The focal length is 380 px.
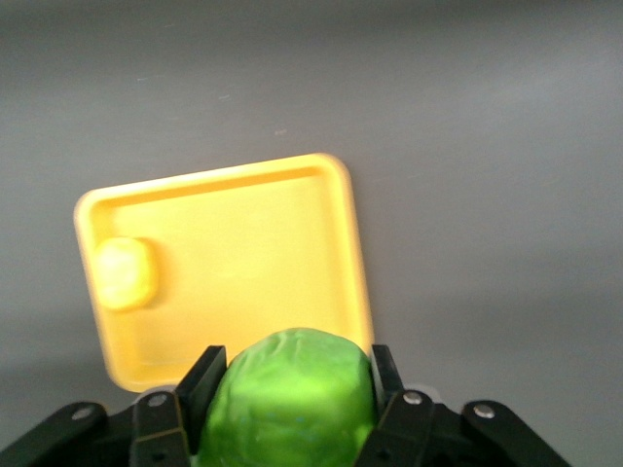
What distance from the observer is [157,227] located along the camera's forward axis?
0.480 meters

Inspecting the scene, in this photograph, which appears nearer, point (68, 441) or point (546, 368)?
point (68, 441)

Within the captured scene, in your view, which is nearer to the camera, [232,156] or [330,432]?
[330,432]

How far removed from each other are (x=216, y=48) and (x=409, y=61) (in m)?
0.233

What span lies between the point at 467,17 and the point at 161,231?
45.4cm

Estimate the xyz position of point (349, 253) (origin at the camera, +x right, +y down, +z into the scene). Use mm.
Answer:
(43, 22, 452)

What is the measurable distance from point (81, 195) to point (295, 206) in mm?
278

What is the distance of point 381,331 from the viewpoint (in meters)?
0.485

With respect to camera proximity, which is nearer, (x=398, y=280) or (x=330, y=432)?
(x=330, y=432)

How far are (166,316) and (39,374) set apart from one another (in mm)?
204

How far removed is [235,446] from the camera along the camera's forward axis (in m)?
0.114

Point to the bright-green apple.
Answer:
(293, 403)

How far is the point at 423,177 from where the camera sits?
0.461 metres

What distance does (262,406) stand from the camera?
0.116m

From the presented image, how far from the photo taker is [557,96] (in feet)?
1.455

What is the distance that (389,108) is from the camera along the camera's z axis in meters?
0.453

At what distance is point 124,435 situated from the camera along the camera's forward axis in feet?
0.342

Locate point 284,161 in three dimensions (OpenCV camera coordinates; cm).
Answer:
(-3.4, -8.5, 43.8)
